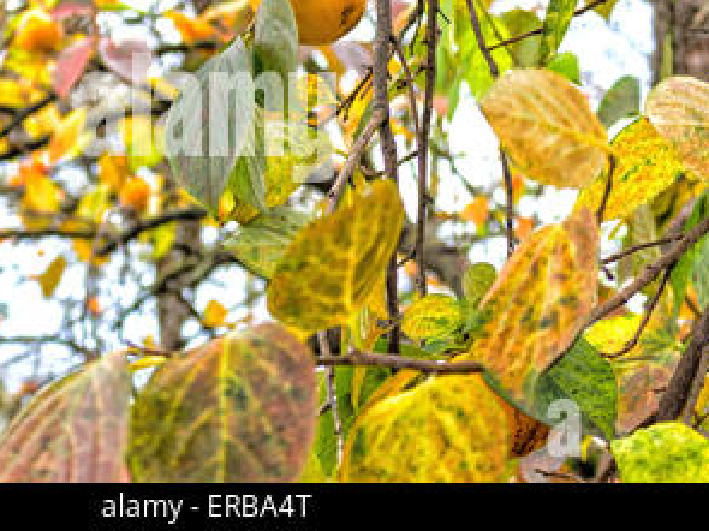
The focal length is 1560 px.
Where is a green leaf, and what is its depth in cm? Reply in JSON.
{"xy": [227, 412], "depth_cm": 57.2}
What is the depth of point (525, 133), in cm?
65.0
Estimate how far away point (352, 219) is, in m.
0.59
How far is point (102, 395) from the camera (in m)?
0.58
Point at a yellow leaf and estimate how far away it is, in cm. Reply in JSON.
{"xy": [539, 303], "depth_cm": 60.9}
